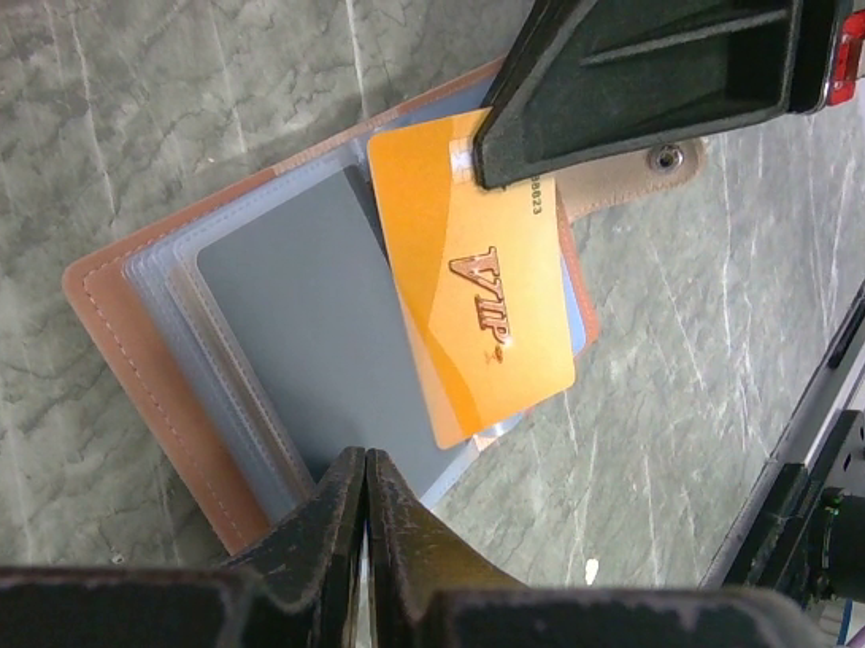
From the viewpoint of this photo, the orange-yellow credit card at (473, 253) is 166 mm away.
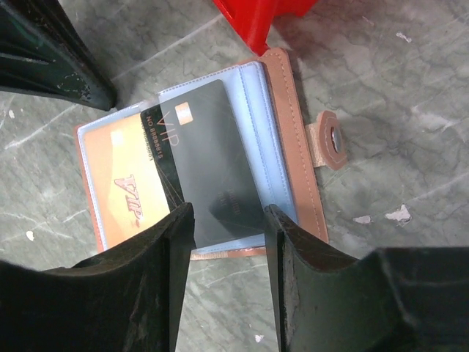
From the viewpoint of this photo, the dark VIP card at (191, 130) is 159 mm away.
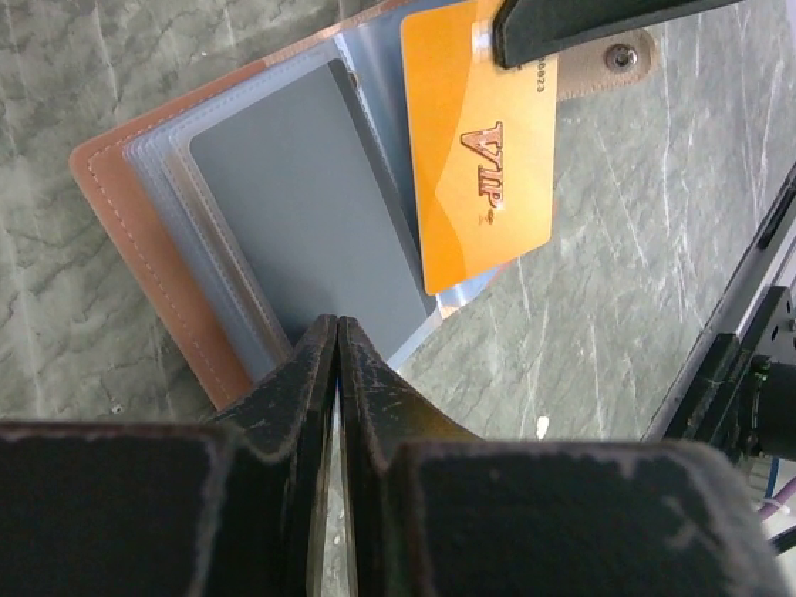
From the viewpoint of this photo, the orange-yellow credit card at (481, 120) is 161 mm away.
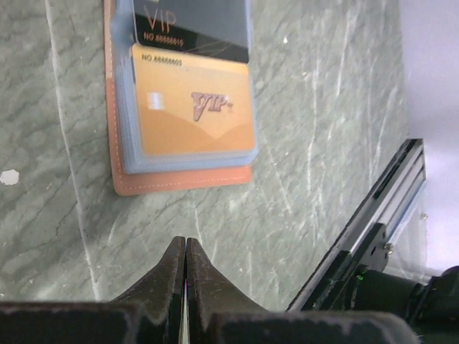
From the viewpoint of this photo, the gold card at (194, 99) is 183 mm away.
